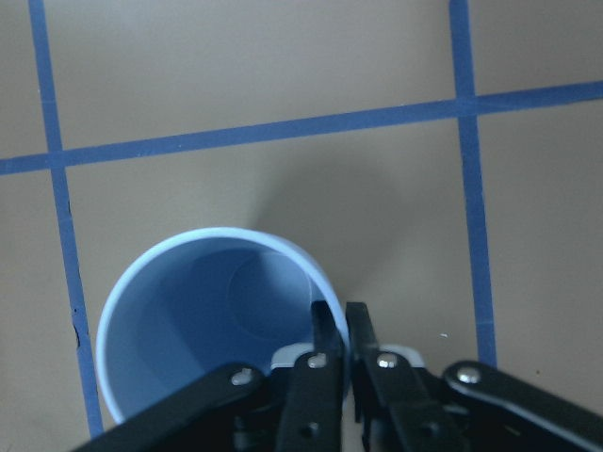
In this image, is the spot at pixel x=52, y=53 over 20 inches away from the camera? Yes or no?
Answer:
No
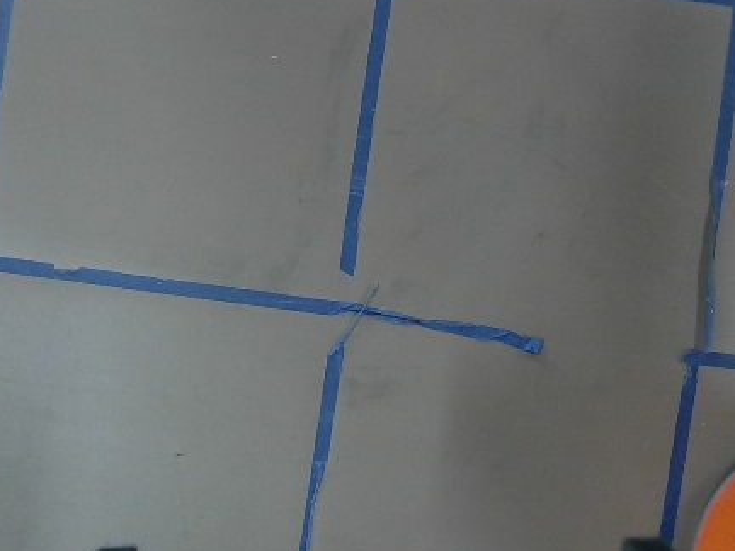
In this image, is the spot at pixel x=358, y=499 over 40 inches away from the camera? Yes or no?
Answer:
No
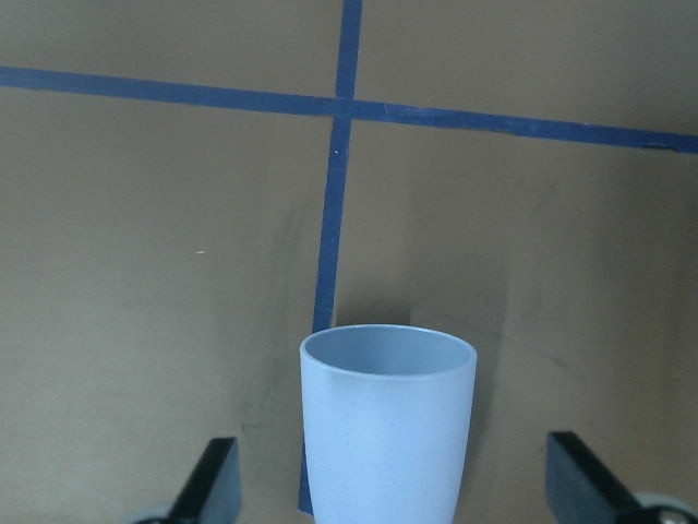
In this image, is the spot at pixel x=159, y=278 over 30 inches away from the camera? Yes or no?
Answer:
No
